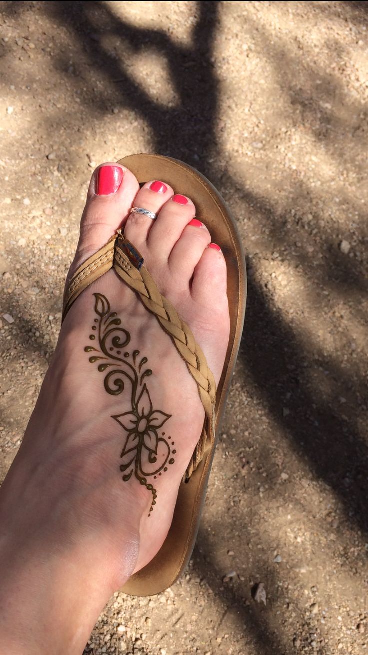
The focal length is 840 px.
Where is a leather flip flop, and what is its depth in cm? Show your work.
Position in the image: (184, 344)
Edges: (175, 160), (181, 573)
Size in the image = sqrt((181 - 175)^2 + (573 - 160)^2) = 413 px
Actual size ≈ 23.9 cm
Depth = focal length * actual size / size in the image = 840 * 23.9 / 413 = 48.6 cm
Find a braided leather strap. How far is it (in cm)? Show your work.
Position in the image: (163, 315)
Edges: (104, 246), (214, 437)
Size in the image = sqrt((214 - 104)^2 + (437 - 246)^2) = 220 px
Actual size ≈ 12.6 cm
Depth = focal length * actual size / size in the image = 840 * 12.6 / 220 = 48.1 cm
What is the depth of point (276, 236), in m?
0.57
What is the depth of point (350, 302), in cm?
55.3
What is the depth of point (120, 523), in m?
0.42
